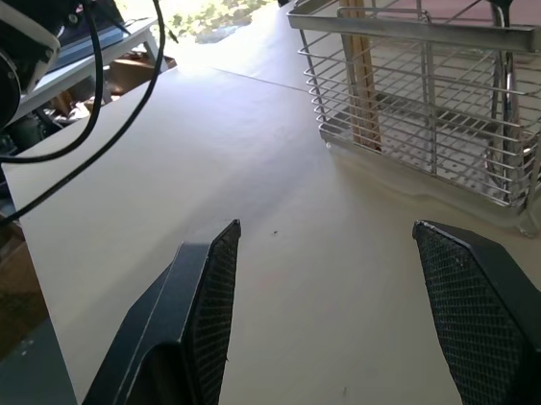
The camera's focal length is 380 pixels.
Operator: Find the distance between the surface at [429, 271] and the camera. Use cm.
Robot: approx. 9.4 centimetres
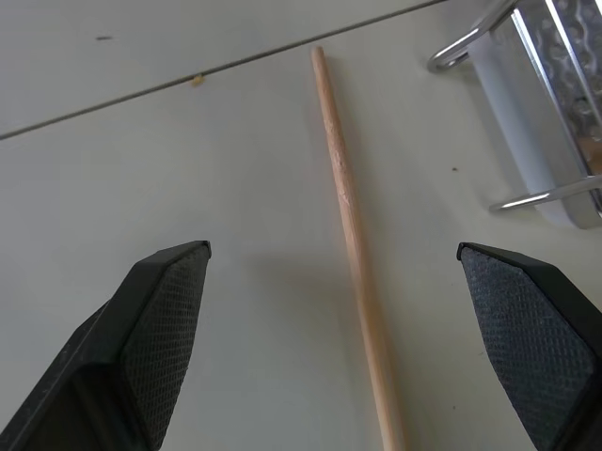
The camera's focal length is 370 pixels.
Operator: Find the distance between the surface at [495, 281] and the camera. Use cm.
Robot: approx. 8.5 centimetres
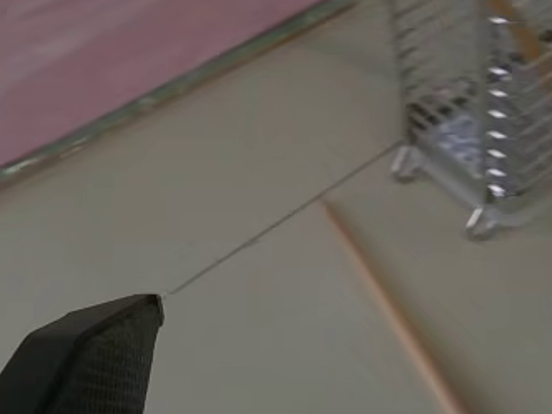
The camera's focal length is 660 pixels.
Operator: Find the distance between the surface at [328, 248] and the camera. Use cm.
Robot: approx. 31.2 centimetres
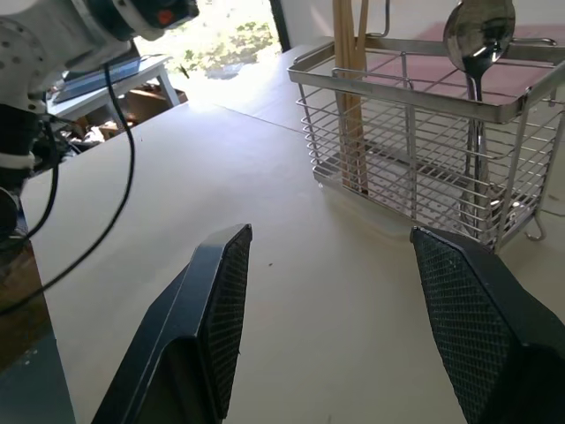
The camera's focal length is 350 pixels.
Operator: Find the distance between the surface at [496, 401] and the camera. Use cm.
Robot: approx. 6.1 centimetres
